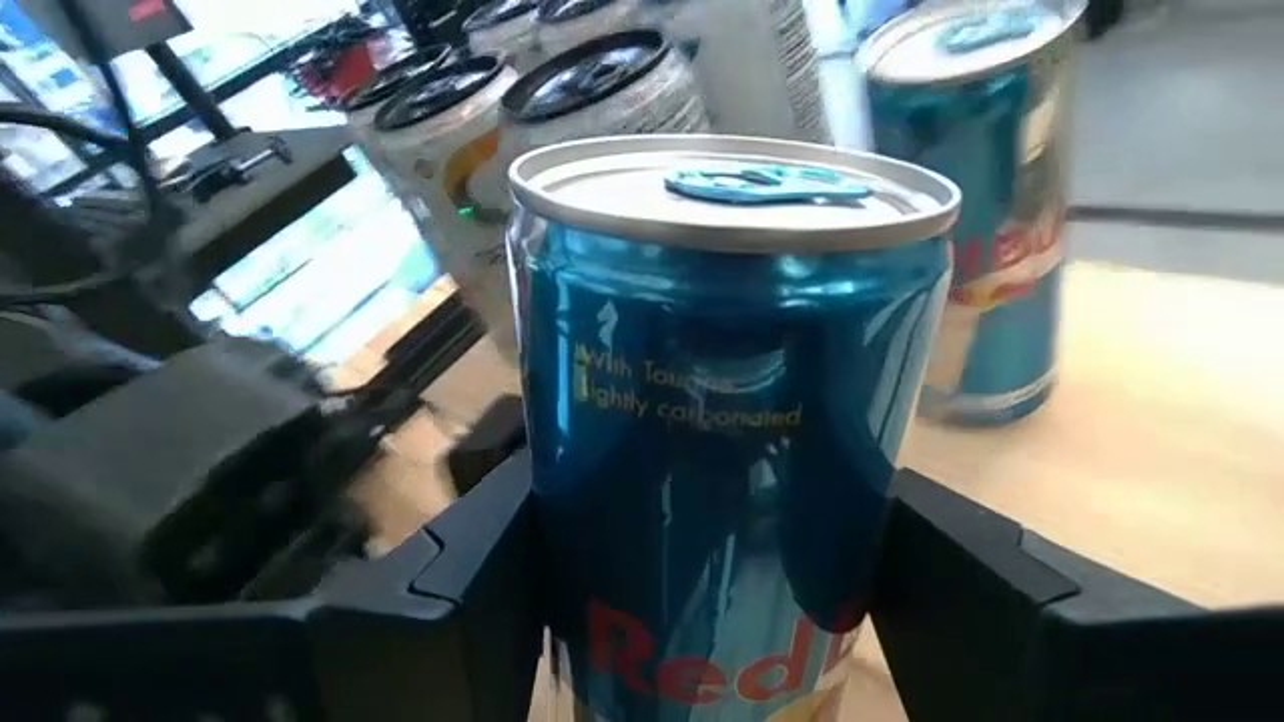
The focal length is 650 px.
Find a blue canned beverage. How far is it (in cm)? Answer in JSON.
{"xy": [729, 261], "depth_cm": 6.1}
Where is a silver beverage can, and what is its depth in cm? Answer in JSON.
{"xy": [612, 89], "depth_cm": 16.7}
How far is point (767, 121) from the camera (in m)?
0.226
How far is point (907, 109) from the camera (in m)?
0.164
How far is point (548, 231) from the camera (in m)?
0.068
